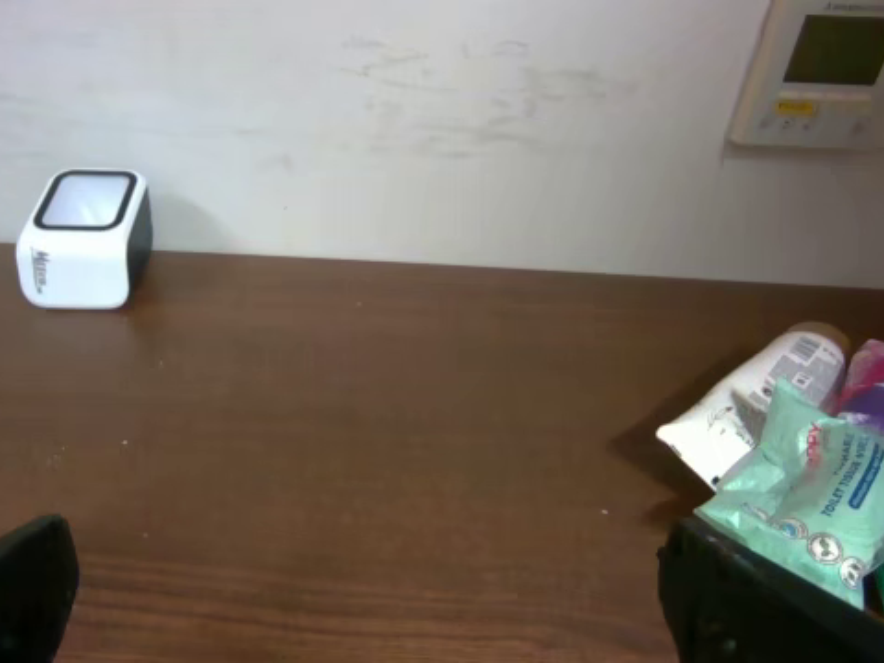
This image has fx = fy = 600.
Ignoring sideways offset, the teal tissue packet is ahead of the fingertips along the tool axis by 15.8 centimetres.
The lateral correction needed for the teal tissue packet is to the right.
